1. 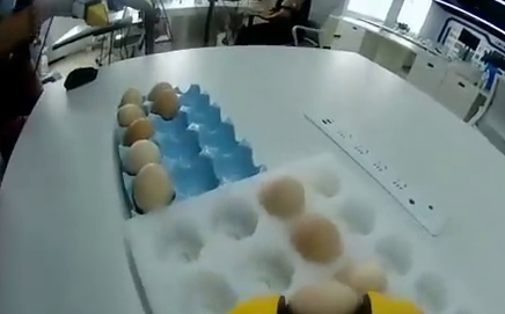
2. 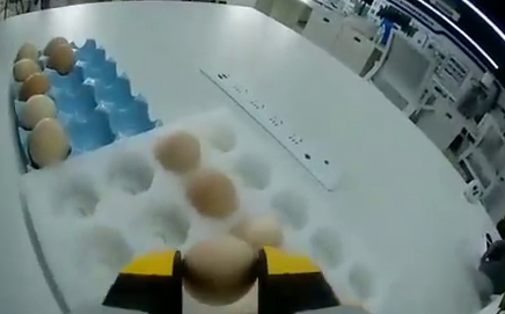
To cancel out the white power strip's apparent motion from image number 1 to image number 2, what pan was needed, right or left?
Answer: left
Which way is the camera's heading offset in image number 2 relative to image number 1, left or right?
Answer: right
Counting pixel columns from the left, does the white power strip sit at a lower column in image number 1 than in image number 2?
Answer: no
